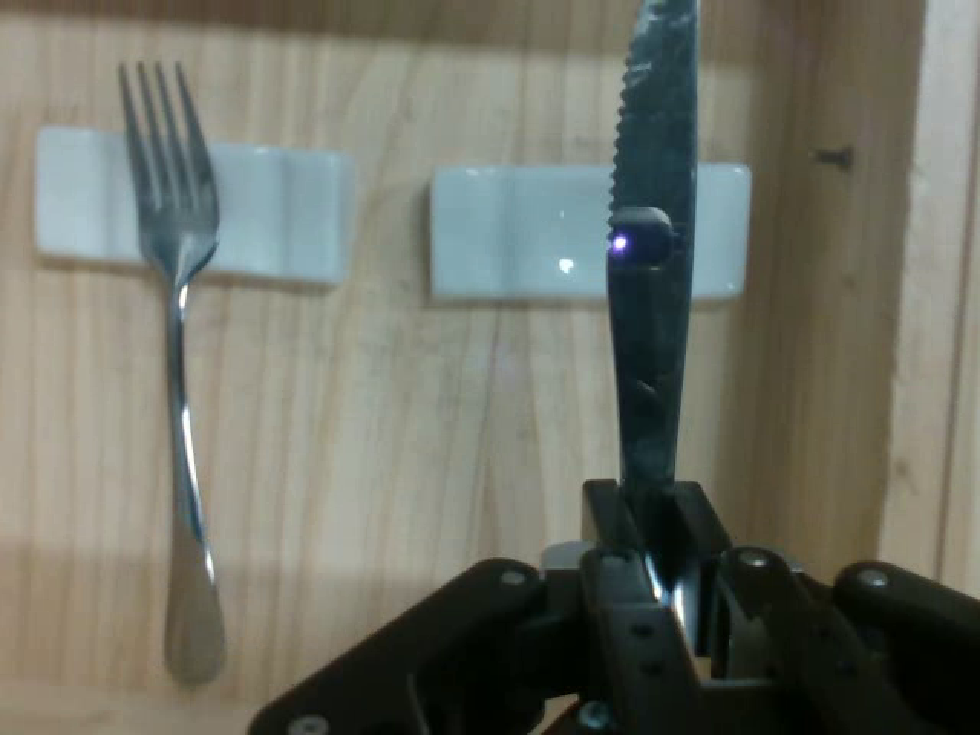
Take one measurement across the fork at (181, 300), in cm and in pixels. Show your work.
True span: about 22.0 cm
Endpoints: (163, 67), (211, 678)
Span in pixels = sqrt((211 - 163)^2 + (678 - 67)^2) = 613 px
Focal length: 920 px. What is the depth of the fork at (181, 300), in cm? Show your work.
Depth = focal length * true span / span in pixels = 920 * 22.0 / 613 = 33.0 cm
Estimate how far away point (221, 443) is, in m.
0.34
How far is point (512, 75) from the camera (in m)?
0.33
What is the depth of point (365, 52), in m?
0.33
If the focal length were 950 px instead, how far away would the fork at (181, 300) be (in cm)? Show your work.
Depth = focal length * true span / span in pixels = 950 * 22.0 / 613 = 34.1 cm
